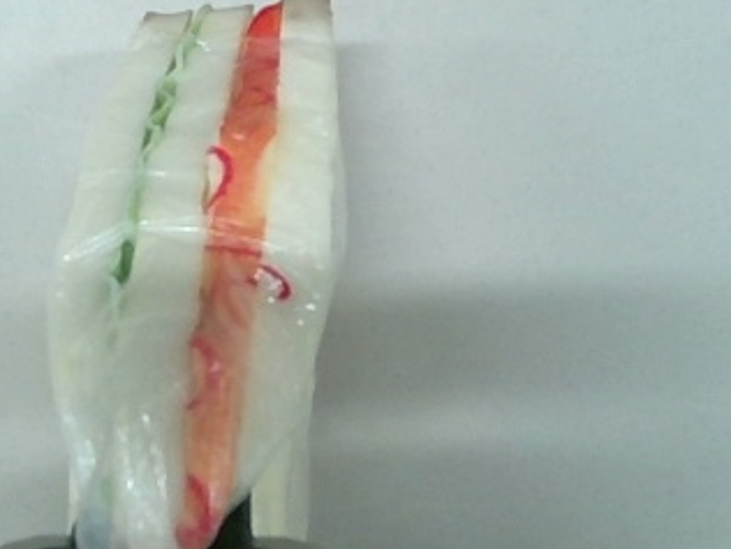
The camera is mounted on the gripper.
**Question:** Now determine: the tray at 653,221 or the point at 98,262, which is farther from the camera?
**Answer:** The tray at 653,221

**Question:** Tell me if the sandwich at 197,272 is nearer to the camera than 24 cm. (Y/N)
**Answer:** Y

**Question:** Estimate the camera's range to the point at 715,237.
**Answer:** 27.5 cm

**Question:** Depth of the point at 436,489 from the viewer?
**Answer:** 26.8 cm

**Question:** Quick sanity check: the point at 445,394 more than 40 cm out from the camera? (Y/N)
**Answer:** N

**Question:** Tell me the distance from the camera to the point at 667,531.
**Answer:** 28.2 cm

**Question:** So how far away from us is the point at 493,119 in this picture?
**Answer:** 25.9 cm

